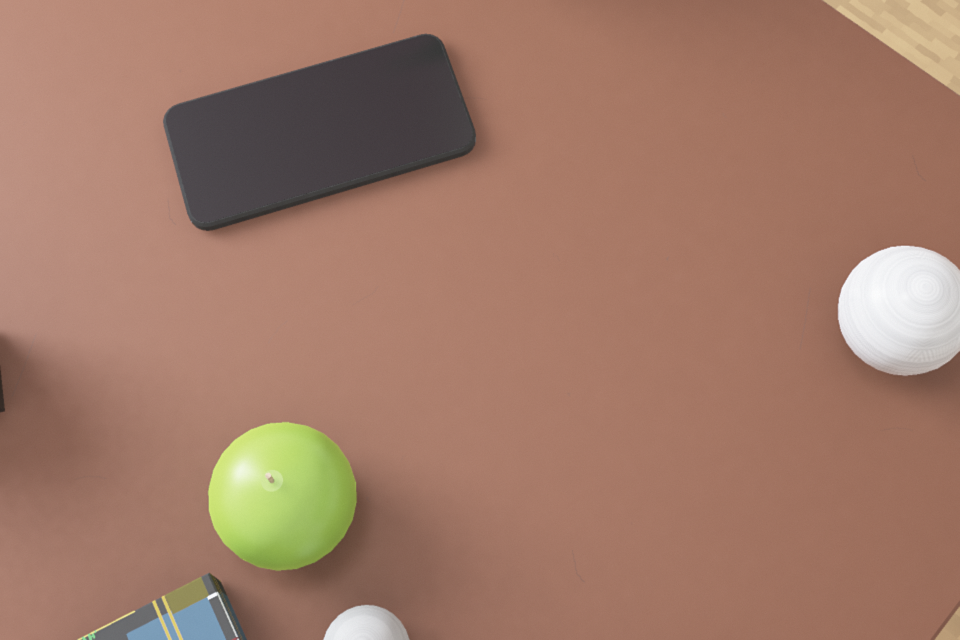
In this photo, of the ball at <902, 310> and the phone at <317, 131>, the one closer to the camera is the ball.
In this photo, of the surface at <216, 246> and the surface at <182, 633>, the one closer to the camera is the surface at <182, 633>.
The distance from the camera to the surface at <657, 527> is 614 mm.
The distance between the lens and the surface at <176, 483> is 624 mm.
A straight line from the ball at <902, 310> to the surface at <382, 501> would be 263 mm long.
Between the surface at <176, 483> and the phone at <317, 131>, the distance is 200 mm.
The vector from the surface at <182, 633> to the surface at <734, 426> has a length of 282 mm.
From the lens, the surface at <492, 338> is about 648 mm away.
